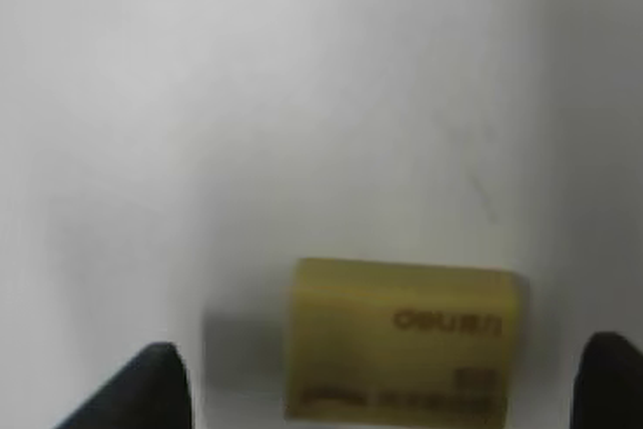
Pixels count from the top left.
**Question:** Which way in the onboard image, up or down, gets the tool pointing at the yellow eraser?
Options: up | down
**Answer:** up

